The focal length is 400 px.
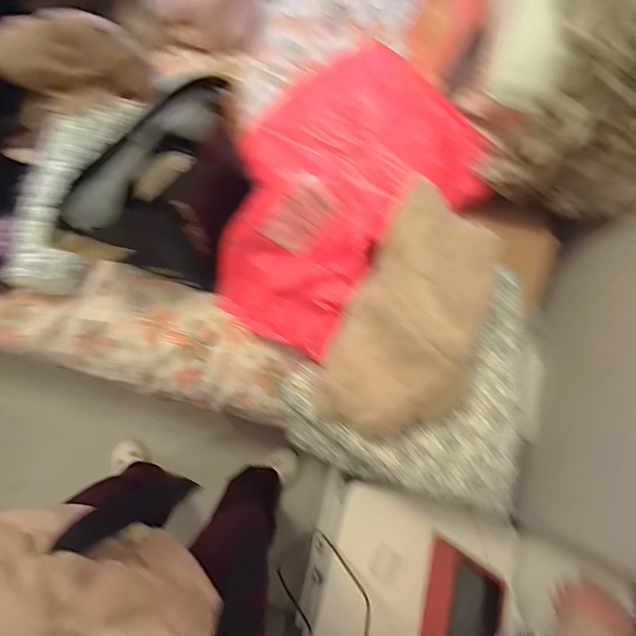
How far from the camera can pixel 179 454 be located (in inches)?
73.75

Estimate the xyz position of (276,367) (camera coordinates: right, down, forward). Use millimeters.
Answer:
(-80, 96, 768)

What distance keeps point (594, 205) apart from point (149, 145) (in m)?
0.70

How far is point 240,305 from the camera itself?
746mm

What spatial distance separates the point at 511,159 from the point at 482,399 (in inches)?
13.24

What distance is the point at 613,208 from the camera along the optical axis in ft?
1.93

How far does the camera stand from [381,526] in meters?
0.77

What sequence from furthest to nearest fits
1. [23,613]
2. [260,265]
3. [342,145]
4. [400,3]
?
[400,3], [260,265], [342,145], [23,613]

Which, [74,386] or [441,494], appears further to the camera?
[74,386]

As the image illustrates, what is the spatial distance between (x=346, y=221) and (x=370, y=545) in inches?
23.74

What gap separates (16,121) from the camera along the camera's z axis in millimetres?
804

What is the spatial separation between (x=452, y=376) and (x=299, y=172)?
1.200 feet

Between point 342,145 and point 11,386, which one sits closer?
point 342,145

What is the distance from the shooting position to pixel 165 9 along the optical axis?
809 millimetres

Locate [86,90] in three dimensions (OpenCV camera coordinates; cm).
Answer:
(-44.1, -43.3, 76.1)

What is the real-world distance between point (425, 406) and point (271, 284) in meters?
0.33

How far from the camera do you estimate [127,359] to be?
0.82 m

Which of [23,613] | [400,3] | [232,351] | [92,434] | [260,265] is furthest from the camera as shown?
[92,434]

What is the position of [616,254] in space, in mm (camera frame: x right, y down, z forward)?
(463, -98, 620)

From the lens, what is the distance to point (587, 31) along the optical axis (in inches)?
17.35

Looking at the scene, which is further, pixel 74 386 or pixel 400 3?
pixel 74 386

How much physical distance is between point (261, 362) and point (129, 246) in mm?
314

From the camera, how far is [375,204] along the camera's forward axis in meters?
0.58
